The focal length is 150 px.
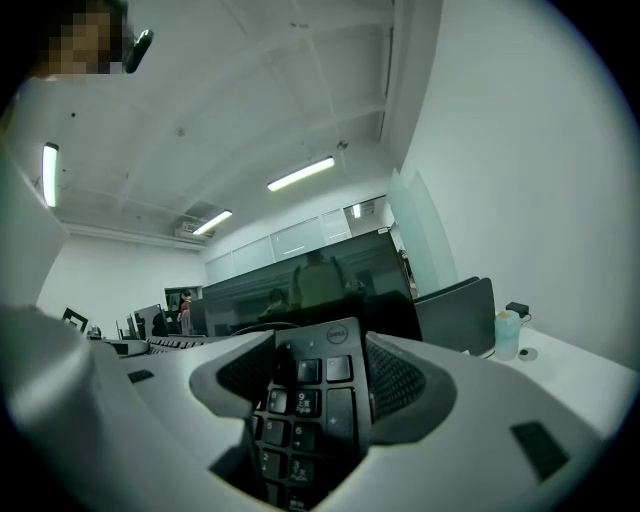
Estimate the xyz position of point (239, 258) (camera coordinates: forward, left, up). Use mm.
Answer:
(3491, 1956, 4)

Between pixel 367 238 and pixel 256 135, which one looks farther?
pixel 256 135

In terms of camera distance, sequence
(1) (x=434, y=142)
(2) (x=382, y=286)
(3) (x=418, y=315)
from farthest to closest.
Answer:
(1) (x=434, y=142), (3) (x=418, y=315), (2) (x=382, y=286)

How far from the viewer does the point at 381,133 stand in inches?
99.40

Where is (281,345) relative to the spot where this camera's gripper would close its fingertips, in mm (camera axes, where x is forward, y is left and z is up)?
(2, 22, -16)

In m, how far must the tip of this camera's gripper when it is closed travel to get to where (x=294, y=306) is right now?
0.26

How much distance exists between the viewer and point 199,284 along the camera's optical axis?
143.05 inches

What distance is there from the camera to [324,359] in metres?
0.10

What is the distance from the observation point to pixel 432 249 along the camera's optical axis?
181.2cm

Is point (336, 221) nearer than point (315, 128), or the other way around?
point (315, 128)

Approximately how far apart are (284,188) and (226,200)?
1.65m

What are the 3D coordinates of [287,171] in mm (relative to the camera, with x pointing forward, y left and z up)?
(3178, 717, 2026)

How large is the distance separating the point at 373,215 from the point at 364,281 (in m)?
3.23

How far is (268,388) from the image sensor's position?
8.9 cm

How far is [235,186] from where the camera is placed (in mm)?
3080

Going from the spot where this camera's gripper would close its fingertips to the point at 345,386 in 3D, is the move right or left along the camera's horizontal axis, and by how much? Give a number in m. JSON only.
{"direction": "right", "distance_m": 0.024}

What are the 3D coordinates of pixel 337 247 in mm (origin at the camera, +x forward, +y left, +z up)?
(351, -45, 26)

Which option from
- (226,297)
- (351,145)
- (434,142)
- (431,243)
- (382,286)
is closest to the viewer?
(382,286)

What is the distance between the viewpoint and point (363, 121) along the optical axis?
224.8 cm

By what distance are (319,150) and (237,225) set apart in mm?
2651

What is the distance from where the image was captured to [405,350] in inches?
2.67

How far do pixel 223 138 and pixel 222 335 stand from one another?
2900 millimetres

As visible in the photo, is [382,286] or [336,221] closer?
[382,286]

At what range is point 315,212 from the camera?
304.5 cm

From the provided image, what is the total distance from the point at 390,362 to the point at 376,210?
11.471 feet

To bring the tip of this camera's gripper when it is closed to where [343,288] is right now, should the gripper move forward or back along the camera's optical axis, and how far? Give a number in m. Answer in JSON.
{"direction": "forward", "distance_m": 0.221}

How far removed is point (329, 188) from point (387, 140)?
5.324 ft
